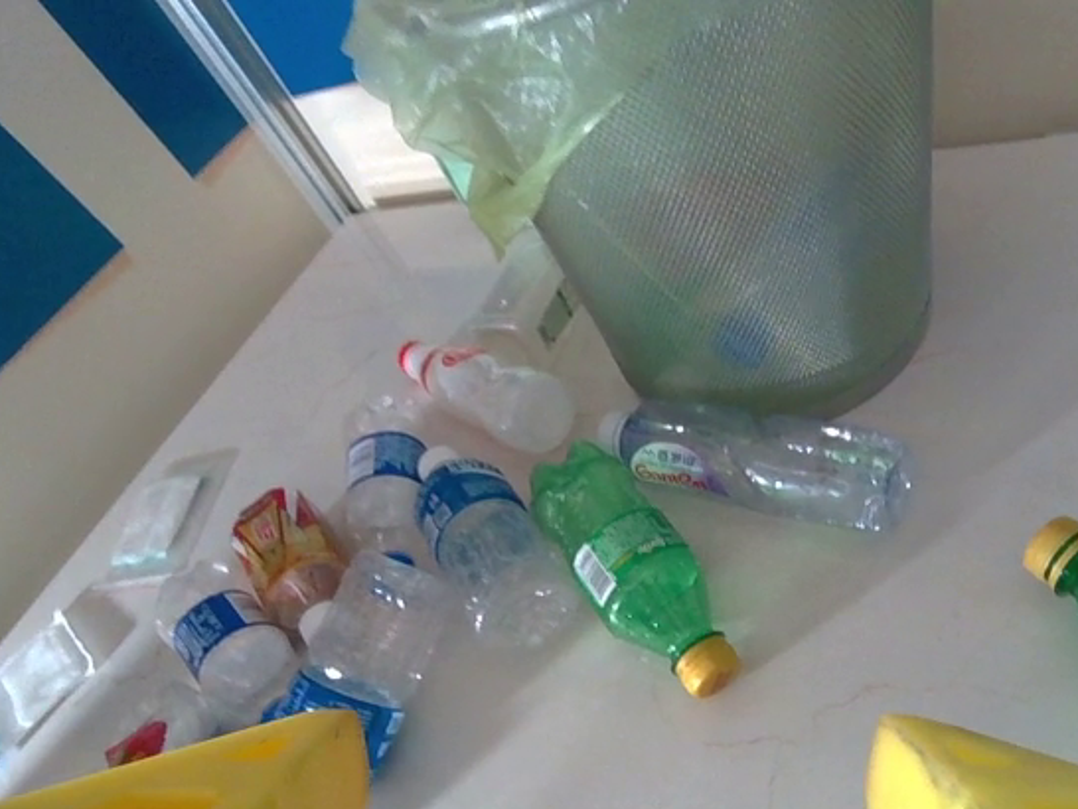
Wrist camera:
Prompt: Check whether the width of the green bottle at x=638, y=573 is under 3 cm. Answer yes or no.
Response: No

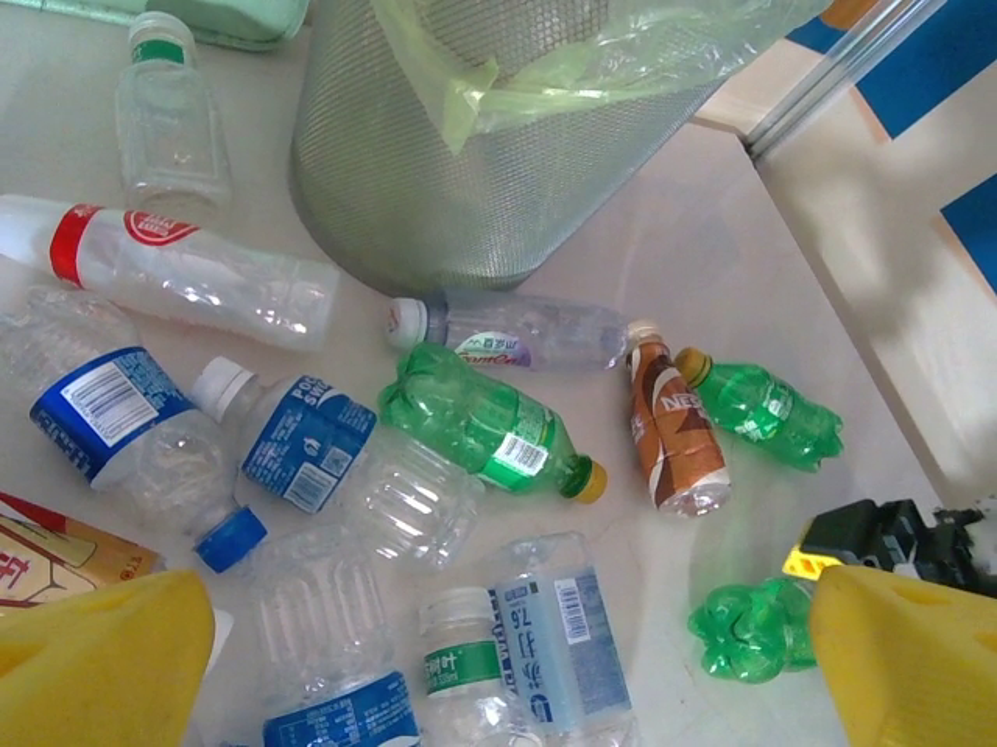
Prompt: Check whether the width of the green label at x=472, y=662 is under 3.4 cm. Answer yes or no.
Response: Yes

